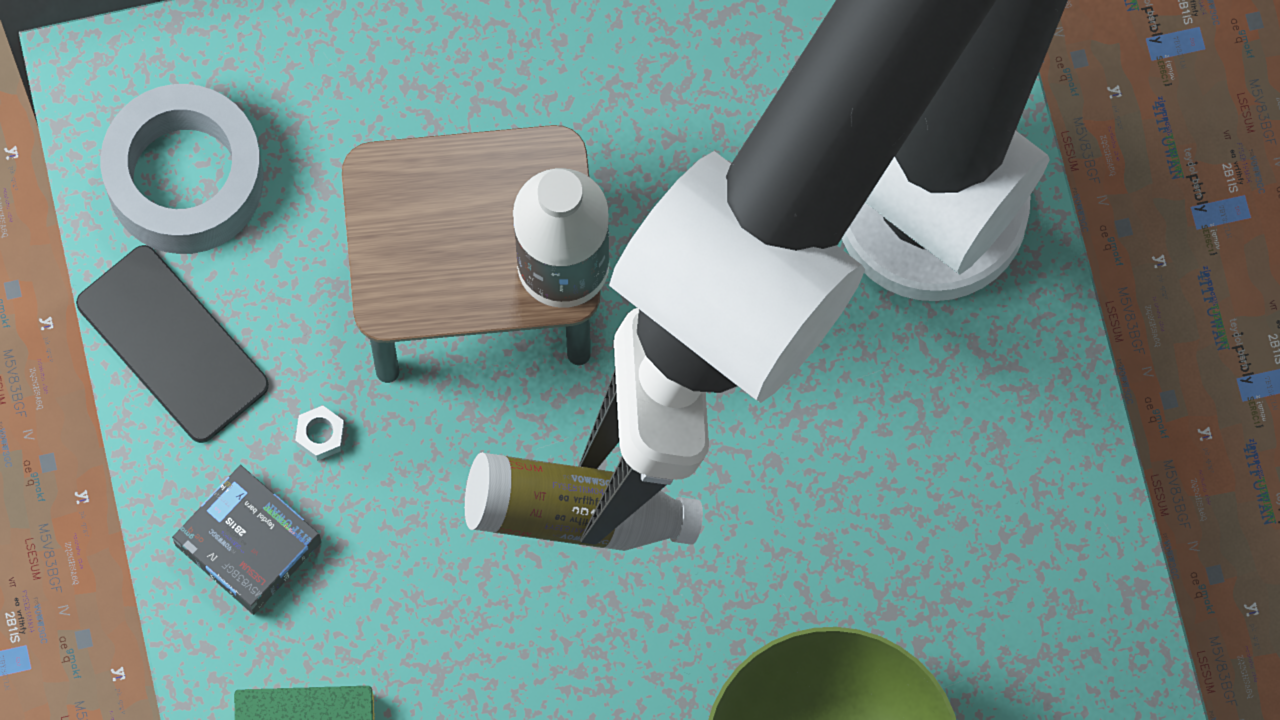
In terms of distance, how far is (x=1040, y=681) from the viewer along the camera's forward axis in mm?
3759

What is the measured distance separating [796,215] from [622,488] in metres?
0.263

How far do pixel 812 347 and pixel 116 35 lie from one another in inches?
32.86

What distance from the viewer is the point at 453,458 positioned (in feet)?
12.476

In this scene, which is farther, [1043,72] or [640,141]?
[1043,72]

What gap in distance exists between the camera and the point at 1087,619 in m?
3.771

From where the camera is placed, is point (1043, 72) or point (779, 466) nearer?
point (779, 466)

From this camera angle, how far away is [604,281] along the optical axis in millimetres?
3695

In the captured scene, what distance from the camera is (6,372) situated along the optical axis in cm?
456.5

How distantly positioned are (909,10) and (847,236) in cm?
68.4

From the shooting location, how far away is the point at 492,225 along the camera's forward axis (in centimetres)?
371.0

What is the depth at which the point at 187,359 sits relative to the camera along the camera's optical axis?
3814 millimetres

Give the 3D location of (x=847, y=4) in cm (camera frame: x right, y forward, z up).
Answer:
(12.4, 316.3, 21.3)

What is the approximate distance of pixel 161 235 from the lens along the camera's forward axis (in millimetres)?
3803

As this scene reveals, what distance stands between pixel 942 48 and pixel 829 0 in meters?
0.746

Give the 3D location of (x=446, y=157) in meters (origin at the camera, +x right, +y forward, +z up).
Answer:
(-0.137, 3.723, 0.143)
